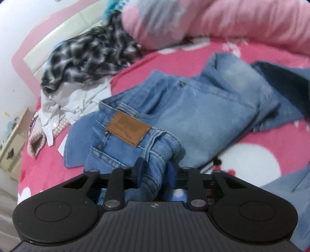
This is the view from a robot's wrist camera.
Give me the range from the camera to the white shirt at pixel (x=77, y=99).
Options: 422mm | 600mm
422mm
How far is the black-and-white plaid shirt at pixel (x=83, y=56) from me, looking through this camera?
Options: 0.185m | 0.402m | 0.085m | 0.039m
0.402m
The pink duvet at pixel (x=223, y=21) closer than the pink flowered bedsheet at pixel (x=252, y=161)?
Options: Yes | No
No
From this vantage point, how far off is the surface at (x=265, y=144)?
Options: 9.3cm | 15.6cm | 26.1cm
15.6cm
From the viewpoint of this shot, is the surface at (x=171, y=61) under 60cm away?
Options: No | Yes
Yes
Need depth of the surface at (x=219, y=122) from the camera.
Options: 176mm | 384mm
176mm
